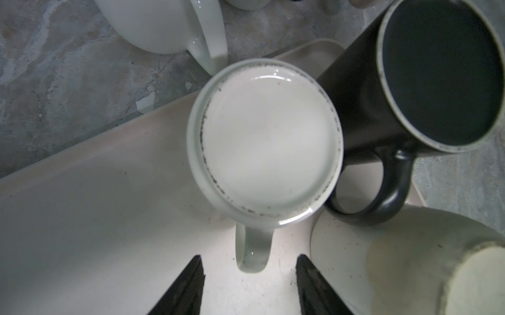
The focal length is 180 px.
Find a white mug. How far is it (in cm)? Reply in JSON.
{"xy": [263, 135], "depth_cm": 8.5}
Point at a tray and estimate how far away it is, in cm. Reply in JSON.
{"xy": [109, 218], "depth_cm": 14.2}
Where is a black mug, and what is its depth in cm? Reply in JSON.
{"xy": [413, 85], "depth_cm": 8.2}
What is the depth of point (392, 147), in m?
0.093
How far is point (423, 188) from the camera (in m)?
0.195
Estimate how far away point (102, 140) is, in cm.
13.5
